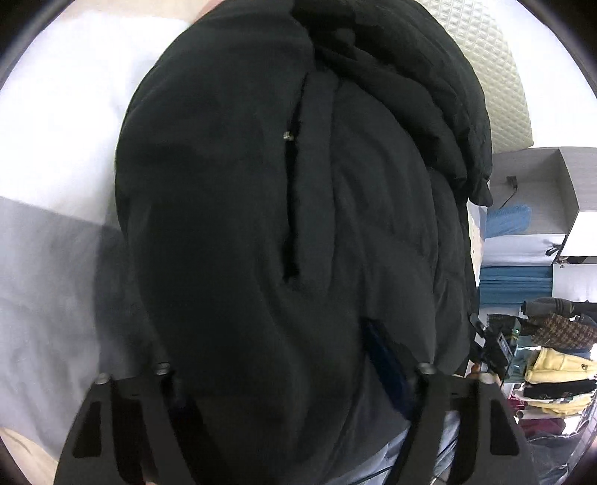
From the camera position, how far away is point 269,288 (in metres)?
0.088

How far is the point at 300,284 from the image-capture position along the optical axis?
0.317 feet

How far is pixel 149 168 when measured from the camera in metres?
0.066

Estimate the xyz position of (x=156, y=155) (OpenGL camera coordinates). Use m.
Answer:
(-0.051, 0.039, -0.067)

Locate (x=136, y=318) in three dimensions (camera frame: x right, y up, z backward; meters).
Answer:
(-0.091, -0.033, -0.105)

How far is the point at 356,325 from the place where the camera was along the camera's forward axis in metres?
0.111

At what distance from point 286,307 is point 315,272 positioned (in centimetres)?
2.1

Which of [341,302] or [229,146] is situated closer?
[229,146]

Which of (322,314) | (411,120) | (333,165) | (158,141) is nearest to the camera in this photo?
(158,141)

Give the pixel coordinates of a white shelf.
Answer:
(567,187)

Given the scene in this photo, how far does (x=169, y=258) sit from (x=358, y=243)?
0.302 feet

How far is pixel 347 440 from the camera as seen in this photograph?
3.82 inches

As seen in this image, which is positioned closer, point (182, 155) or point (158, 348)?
point (182, 155)

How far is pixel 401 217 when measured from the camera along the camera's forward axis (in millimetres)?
149

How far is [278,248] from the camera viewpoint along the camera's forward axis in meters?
0.096

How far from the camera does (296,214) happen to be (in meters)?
0.101

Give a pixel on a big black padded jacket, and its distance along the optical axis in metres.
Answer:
[269,209], 0.094 metres

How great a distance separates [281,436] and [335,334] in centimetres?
5.3

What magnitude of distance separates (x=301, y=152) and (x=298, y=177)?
17mm

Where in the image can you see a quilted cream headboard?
(496, 78)
